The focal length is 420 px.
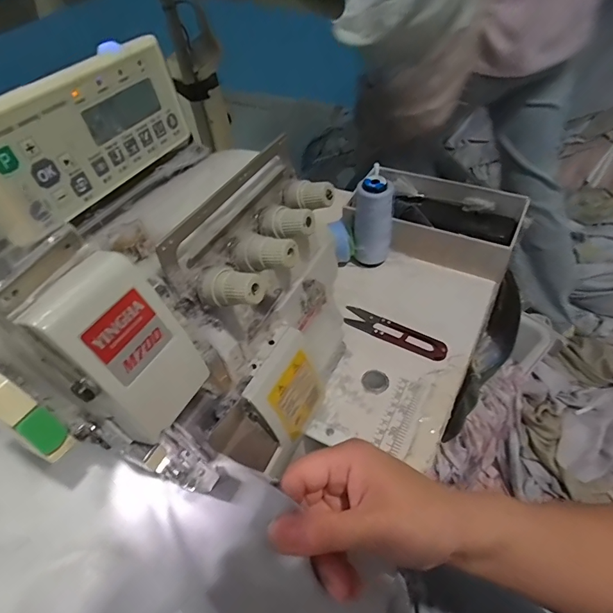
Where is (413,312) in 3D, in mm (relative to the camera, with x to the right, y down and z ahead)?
(124, 7, 480)

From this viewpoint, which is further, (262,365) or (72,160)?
(262,365)

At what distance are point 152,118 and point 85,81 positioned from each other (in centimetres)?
5.1

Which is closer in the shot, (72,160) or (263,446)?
(72,160)

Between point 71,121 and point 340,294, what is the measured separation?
330 millimetres

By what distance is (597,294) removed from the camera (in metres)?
1.19

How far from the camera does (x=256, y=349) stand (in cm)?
31.4

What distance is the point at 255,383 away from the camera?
298mm

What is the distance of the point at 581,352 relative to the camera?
3.572 ft

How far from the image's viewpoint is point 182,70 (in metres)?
0.56

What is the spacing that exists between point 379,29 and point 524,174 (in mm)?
539

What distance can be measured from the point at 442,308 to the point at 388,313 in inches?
2.43

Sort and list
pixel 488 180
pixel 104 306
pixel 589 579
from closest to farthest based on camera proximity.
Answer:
1. pixel 104 306
2. pixel 589 579
3. pixel 488 180

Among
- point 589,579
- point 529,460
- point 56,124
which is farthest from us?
point 529,460

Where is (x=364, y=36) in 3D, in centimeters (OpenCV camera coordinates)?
(9.8, -45.4, 70.3)

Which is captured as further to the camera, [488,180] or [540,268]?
[488,180]

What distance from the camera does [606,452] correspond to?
3.382 ft

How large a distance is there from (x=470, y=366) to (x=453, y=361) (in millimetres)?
25

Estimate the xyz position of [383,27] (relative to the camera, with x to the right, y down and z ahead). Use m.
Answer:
(0.125, -0.452, 0.676)

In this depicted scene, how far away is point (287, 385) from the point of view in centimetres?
31.9

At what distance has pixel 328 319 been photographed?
42.0cm

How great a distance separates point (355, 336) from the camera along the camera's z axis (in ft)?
1.49

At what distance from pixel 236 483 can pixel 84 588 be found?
0.295ft
